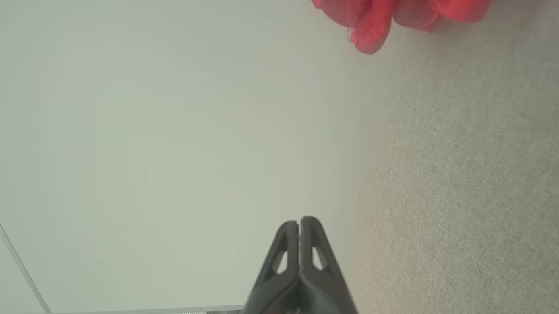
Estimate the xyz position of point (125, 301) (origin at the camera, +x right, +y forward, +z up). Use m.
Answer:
(-0.499, 1.044, -0.468)

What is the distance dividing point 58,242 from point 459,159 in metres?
1.071

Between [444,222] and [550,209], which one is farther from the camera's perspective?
[444,222]

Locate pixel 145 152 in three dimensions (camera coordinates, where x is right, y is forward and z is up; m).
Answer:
(-0.330, 0.842, 0.008)

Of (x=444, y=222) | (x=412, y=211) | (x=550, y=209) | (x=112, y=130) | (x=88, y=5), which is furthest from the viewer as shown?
(x=112, y=130)

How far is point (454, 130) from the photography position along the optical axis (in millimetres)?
219

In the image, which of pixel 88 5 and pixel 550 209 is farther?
pixel 88 5

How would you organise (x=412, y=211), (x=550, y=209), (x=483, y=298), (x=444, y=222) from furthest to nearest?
(x=412, y=211) > (x=444, y=222) > (x=483, y=298) > (x=550, y=209)

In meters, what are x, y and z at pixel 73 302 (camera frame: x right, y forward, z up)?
(-0.661, 1.037, -0.465)

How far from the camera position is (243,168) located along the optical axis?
2.855 ft

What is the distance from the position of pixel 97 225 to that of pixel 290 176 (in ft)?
1.801

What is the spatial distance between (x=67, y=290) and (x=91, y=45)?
751mm

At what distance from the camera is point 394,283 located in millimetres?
315

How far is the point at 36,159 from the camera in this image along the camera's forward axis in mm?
838

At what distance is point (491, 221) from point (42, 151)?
95.1cm

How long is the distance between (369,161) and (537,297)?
10.52 inches

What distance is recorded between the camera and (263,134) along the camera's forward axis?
0.836 meters

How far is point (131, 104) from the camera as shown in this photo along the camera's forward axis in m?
0.794

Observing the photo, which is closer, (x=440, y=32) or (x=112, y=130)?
(x=440, y=32)

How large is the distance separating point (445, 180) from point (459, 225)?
0.034 m

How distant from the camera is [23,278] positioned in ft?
3.195

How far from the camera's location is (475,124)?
200mm

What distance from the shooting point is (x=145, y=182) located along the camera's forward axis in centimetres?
87.5
